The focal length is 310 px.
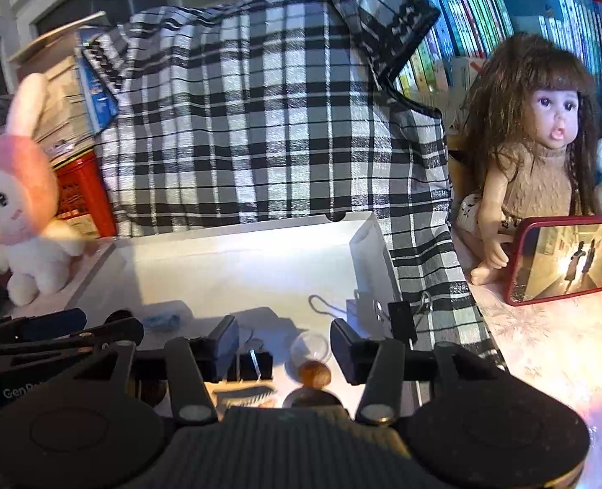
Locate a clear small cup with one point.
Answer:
(309, 346)

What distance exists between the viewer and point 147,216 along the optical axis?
1.092 ft

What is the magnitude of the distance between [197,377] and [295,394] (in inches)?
5.54

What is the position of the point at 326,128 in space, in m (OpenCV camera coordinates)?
(0.026, -0.117, 0.300)

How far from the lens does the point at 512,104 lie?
207 mm

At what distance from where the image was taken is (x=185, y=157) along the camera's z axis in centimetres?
30.7

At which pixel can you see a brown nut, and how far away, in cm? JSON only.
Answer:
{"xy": [312, 373], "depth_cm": 18.9}

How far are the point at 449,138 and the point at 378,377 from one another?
325 millimetres

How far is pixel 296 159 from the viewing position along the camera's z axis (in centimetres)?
31.1

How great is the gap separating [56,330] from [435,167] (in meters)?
0.356

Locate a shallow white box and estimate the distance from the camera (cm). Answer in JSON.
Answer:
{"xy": [249, 258], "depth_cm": 31.4}

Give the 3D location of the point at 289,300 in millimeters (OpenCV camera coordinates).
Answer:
(-10, 48, 266)

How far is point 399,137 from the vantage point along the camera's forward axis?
0.293 metres

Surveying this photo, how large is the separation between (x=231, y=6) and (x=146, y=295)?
348mm

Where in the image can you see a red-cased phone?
[567,260]

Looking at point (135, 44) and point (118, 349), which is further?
point (135, 44)

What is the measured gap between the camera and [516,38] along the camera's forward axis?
0.606ft

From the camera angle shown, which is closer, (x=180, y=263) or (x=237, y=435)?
(x=237, y=435)

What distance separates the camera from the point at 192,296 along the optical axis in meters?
0.283

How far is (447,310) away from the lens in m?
0.229

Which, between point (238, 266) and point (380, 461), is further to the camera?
point (238, 266)

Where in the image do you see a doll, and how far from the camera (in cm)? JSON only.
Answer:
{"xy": [538, 149], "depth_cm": 22.1}
